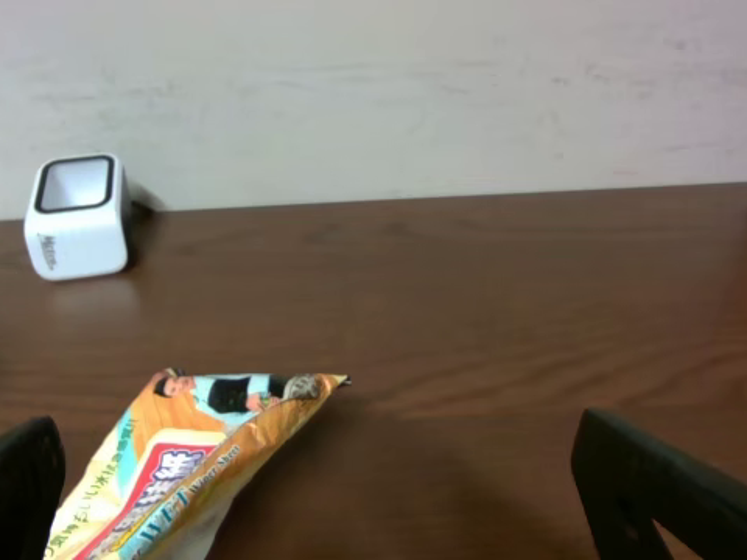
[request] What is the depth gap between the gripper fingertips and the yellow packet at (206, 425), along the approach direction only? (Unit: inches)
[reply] 5.0 in
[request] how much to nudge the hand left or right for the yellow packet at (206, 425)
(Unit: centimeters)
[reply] 5.3 cm to the left
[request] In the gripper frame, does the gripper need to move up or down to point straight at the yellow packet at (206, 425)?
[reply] down
